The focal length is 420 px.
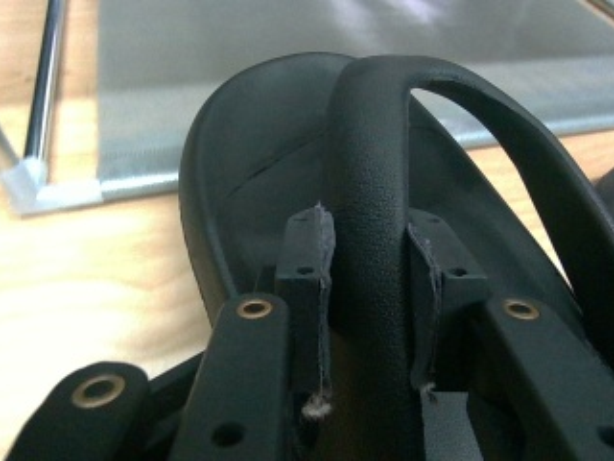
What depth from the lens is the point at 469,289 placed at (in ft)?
0.246

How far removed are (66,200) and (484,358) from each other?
184 millimetres

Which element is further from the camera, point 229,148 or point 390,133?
point 229,148

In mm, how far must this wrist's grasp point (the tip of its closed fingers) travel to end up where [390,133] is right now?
36

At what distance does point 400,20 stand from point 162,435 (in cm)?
35.0

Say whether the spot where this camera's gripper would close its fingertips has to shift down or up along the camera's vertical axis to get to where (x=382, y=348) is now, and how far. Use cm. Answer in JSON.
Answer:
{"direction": "down", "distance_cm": 1.7}

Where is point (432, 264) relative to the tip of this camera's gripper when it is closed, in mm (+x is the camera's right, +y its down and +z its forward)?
(10, -1, -32)

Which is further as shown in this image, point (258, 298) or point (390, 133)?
point (390, 133)

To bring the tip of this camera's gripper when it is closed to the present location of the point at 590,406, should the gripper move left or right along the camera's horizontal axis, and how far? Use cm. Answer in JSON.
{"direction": "right", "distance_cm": 2.1}

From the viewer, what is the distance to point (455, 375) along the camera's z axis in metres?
0.079

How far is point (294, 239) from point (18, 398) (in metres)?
0.119

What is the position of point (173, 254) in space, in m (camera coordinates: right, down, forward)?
(-0.057, 0.010, 0.182)

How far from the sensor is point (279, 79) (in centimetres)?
20.7

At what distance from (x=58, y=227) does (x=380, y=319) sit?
15.9 centimetres

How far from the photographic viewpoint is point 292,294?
3.06 inches

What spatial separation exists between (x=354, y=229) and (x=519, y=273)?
0.106m

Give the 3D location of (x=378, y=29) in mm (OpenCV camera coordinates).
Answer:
(56, -156, 321)

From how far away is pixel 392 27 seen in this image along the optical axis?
1.063ft

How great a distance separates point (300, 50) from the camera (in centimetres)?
28.9

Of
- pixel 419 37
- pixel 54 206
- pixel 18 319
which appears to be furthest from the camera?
pixel 419 37

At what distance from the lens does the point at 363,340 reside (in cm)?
8.9

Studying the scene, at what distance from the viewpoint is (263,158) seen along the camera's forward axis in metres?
0.187

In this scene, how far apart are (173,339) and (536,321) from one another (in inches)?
5.09

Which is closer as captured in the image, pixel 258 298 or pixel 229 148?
pixel 258 298

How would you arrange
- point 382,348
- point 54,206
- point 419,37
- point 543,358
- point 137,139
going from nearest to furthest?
point 543,358 < point 382,348 < point 54,206 < point 137,139 < point 419,37

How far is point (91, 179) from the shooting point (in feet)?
0.637

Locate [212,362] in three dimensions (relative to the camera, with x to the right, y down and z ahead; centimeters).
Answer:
(-1.4, 1.9, 6.1)
